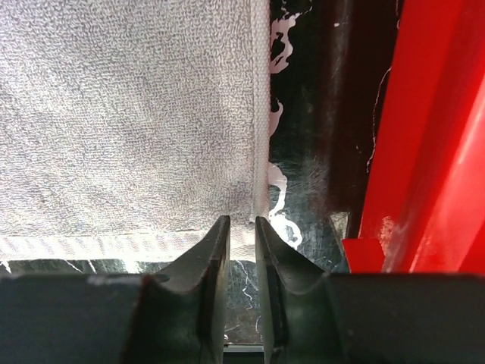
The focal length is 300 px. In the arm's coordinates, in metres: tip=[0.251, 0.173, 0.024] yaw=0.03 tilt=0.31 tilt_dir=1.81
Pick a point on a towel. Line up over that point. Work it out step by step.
Towel: pixel (129, 114)
Where the gripper would land: (243, 213)
Gap right in the image ≈ -0.047 m
Gap up in the image ≈ 0.053 m
Image right, in the arm's axes = (cos(yaw), sin(yaw)) = (cos(0.03), sin(0.03)) = (1.000, 0.030)
Image up, in the arm's axes = (-sin(yaw), cos(yaw)) = (-0.030, 1.000)
Move = gap right × image right + gap up × image up = -0.047 × (1.000, 0.030) + 0.053 × (-0.030, 1.000) = (-0.049, 0.052) m
Goal = tip + move = (0.251, 0.173) + (-0.049, 0.052) = (0.202, 0.225) m
Distance to move = √((-0.049)² + 0.052²) = 0.071 m
Lined up before moving (within 0.02 m)? 0.071 ≥ 0.02, so no
